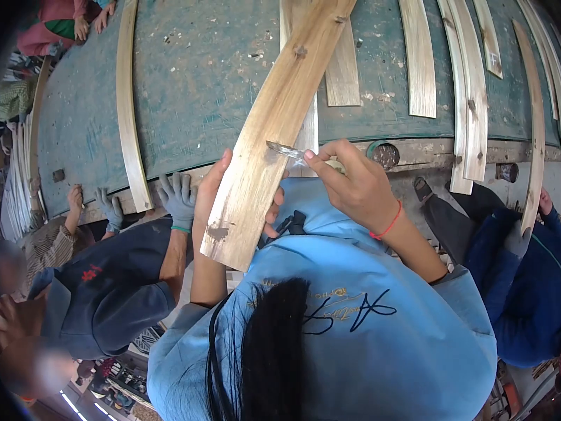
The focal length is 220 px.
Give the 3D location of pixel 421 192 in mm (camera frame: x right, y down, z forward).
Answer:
(921, -117, 1198)

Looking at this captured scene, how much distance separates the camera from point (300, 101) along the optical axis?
25.6cm

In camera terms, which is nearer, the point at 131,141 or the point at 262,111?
the point at 262,111

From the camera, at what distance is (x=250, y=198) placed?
26.7 cm

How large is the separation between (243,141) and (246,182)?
53 mm

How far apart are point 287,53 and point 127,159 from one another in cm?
51.7

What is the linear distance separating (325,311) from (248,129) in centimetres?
23.4

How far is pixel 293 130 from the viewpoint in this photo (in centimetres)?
25.9

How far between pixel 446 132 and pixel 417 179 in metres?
0.977

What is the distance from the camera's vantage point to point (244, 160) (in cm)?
26.3

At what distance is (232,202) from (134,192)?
1.467ft

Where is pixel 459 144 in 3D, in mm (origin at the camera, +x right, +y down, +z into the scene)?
(400, -150, 347)

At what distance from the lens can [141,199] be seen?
0.524 metres

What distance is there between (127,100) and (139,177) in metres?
0.233

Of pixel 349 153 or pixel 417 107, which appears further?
pixel 417 107

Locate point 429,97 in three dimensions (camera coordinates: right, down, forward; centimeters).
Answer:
(33.0, -25.6, 35.1)

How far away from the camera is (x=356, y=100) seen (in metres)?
0.395

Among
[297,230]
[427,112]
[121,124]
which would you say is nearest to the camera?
[297,230]

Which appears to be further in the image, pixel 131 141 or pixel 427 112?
pixel 131 141

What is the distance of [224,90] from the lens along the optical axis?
1.463 feet

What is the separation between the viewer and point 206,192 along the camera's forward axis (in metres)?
0.259

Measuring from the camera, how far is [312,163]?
9.85 inches

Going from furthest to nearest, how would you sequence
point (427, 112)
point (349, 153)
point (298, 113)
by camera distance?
point (427, 112)
point (298, 113)
point (349, 153)
